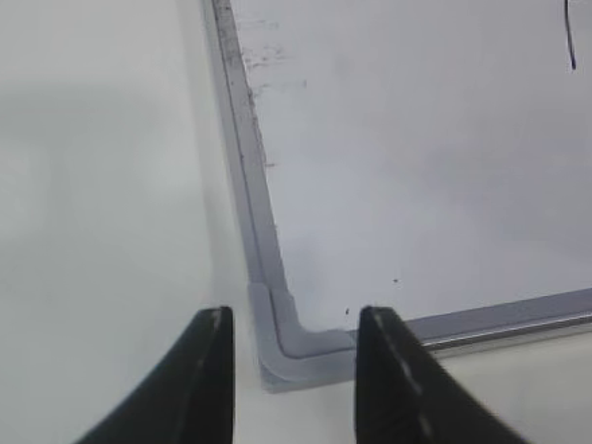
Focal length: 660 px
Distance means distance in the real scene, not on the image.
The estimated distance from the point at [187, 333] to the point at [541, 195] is 28.5 cm.
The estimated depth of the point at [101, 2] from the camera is 41.3 cm.
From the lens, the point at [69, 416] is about 30.0 cm away.
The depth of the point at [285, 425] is 30.0 cm.
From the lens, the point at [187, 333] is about 10.6 cm away.
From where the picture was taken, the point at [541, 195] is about 34.8 cm away.
